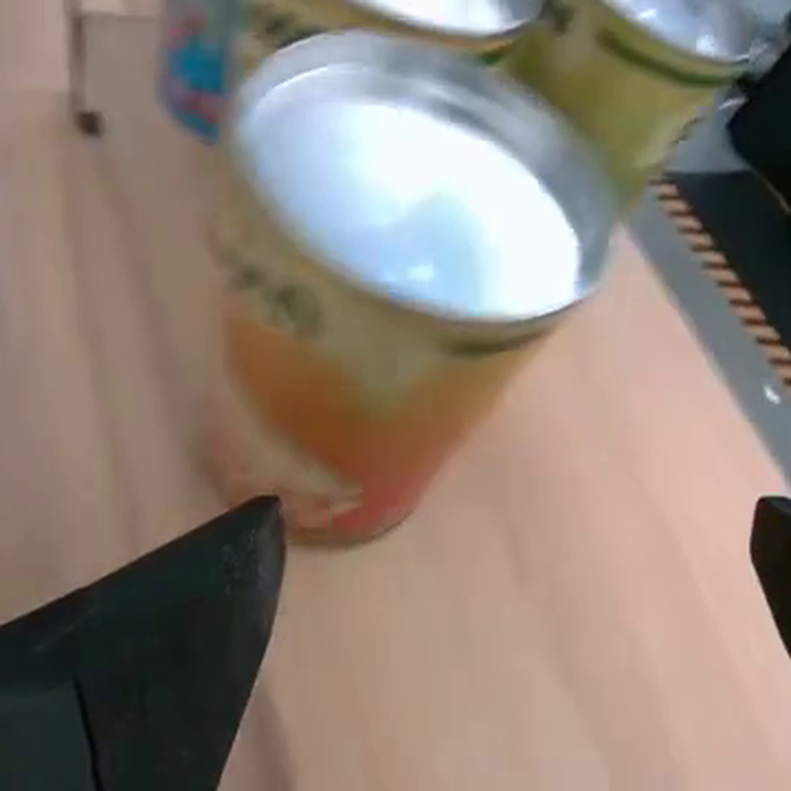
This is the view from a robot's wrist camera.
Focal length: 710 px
### If a person described the corn can at 368,385 as being to the left of the blue can at 207,34 here, did they get it right?
no

### With the origin at the blue can at 207,34 and x increasing to the left in the image, is the corn can at 368,385's x coordinate negative or positive?
negative

### Using a depth slice that isolates whichever of the blue can at 207,34 and the corn can at 368,385 is nearer, would the slice exclude the corn can at 368,385?
no

### With view-space z negative in front of the camera, would the blue can at 207,34 or the corn can at 368,385 have a z of smaller magnitude? Answer the blue can at 207,34 or the corn can at 368,385.
the corn can

### If the robot must leave behind whichever item appears nearer the top of the photo, which of the corn can at 368,385 or the blue can at 207,34 does it take?
the corn can

